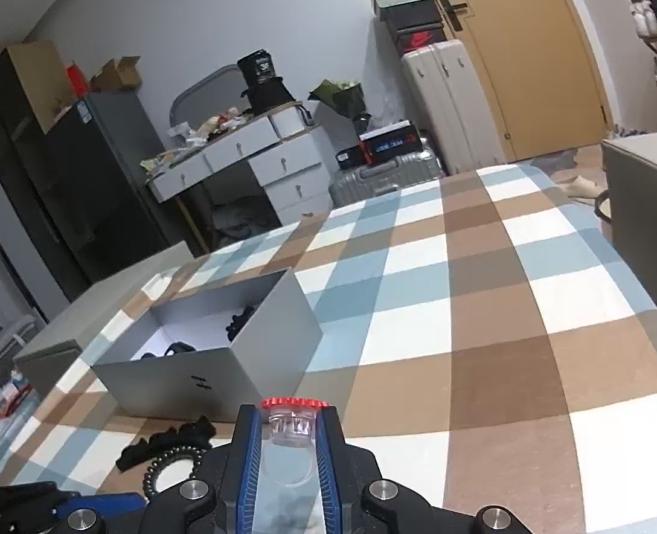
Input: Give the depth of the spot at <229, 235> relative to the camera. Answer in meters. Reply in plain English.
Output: I'd say 2.11 m.
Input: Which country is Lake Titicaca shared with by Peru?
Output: Peru shares Lake Titicaca with Bolivia.
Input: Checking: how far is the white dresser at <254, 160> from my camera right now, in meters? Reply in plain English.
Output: 1.77 m.
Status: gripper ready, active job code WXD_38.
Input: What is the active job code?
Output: The active job code is WXD_38.
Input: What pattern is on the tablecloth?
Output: Checked
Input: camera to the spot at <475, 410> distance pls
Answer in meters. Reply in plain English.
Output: Roughly 0.17 m from the viewpoint.
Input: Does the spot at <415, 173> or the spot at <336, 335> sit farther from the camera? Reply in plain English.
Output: The spot at <415, 173> sits farther back.
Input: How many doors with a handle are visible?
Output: Just one
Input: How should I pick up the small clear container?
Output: Grip it gently around its clear body and keep it upright, without squeezing too hard.
